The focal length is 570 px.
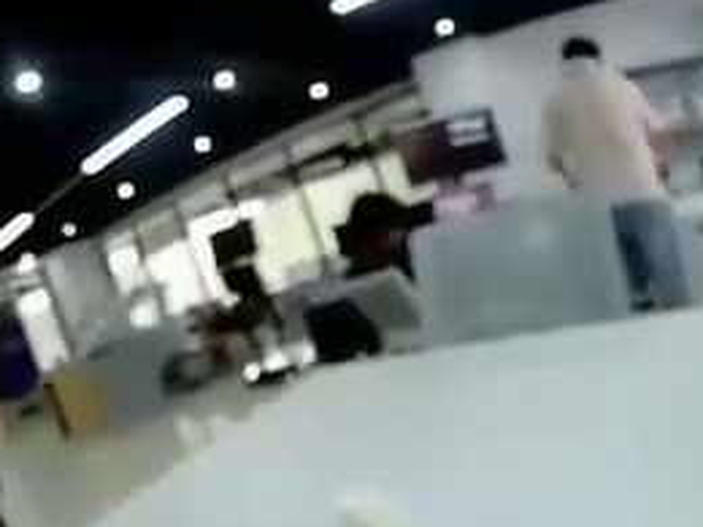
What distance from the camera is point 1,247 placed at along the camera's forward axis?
478.7 cm

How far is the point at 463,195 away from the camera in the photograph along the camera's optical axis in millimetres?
3220

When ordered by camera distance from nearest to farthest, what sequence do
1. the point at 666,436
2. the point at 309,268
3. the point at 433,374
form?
the point at 666,436, the point at 433,374, the point at 309,268

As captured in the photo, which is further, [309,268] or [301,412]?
[309,268]

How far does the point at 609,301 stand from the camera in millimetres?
1049

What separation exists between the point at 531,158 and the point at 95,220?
13.255 ft

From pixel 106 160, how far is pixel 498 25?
3755mm

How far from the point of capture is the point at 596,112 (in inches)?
87.90

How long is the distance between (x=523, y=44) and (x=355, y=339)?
3.070 metres

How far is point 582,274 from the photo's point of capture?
1.079m

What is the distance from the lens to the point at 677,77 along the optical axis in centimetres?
419.6

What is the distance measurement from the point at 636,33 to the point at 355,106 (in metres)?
2.948

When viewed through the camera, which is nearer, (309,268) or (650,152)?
(650,152)

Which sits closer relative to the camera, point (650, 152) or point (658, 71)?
point (650, 152)

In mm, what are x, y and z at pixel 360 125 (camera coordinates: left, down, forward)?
(-134, -1448, 5909)

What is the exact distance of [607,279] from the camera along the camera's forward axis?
41.53 inches

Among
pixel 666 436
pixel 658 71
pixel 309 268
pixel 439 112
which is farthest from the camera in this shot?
pixel 309 268

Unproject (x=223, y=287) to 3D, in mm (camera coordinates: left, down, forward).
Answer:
(1182, 214, 5252)

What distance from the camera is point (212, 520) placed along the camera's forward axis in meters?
0.642

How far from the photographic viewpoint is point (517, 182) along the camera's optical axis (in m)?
4.925

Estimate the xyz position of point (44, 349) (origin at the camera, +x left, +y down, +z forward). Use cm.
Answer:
(287.7, 71.8, 483.5)

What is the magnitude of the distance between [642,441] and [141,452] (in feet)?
13.590

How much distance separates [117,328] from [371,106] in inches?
134.12
